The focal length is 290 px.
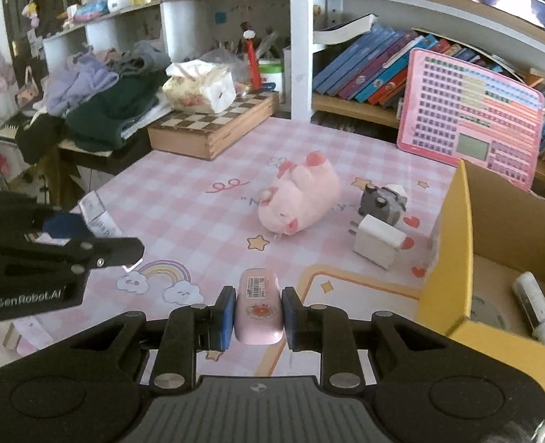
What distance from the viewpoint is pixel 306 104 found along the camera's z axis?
614 millimetres

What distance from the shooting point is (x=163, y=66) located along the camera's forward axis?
608mm

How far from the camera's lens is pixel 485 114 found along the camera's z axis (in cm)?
45.6

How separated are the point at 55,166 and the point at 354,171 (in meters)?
0.687

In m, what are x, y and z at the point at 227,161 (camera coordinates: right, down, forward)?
(-0.077, -0.103, 0.500)

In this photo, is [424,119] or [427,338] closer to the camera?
[427,338]

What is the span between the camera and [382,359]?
2.83 inches

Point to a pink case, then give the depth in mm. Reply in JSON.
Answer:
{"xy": [259, 311], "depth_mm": 116}

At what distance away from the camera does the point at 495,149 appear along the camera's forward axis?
18.32 inches

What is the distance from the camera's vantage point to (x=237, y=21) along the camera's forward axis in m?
0.813

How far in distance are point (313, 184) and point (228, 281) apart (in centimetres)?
14.2

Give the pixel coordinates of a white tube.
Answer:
[533,309]

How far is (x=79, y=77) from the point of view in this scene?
1.813 ft

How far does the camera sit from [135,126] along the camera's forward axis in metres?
0.543

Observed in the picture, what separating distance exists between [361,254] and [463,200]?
137 mm

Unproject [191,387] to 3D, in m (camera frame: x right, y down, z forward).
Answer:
(-0.016, 0.035, 0.054)

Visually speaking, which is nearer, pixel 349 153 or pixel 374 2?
pixel 349 153

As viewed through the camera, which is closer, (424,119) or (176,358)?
(176,358)

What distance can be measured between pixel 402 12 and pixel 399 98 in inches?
10.70
